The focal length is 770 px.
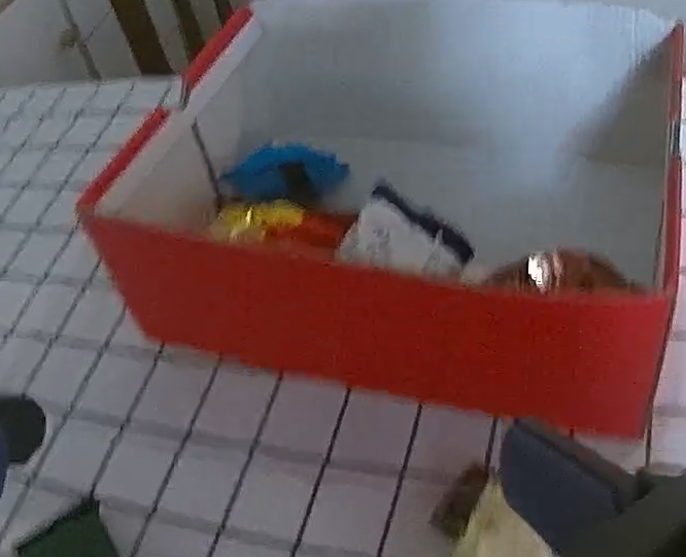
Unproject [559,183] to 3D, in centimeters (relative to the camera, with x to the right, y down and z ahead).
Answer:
(13.7, -5.8, 46.8)

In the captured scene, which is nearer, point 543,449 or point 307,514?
point 543,449

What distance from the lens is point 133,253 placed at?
362mm

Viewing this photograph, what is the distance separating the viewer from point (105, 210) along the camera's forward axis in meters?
0.38

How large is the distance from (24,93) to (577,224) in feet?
1.72

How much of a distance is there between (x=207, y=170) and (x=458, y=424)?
0.714 ft

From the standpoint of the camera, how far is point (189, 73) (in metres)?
0.43

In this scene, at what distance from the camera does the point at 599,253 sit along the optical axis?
0.43 meters

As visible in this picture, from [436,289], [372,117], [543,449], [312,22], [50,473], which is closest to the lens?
[543,449]

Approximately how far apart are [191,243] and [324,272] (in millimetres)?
65

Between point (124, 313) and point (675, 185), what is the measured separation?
32.0 cm

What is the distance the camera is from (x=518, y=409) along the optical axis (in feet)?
1.15

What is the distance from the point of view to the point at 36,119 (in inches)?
25.12

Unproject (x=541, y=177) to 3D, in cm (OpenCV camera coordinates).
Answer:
(12.7, -6.3, 47.5)

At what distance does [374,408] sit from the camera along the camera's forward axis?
381 millimetres

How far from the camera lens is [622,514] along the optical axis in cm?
8.1

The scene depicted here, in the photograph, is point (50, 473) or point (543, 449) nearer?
point (543, 449)

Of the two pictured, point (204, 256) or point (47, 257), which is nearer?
point (204, 256)

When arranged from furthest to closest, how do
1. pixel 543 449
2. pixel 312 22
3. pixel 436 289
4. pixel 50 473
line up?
pixel 312 22, pixel 50 473, pixel 436 289, pixel 543 449

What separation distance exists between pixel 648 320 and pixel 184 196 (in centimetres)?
27.7

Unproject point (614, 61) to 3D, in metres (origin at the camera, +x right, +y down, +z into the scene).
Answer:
(0.162, -0.125, 0.420)

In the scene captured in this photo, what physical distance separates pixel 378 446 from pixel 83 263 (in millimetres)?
248

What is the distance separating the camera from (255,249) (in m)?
0.32
